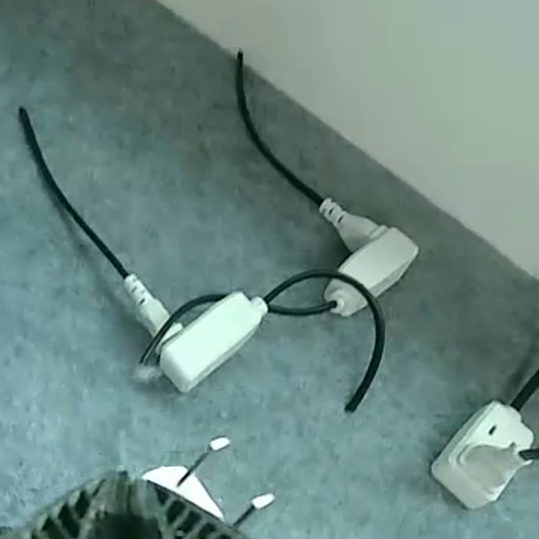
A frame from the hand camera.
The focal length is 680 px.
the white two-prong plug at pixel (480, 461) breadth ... 3.4 cm
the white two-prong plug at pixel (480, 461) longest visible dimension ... 4.8 cm
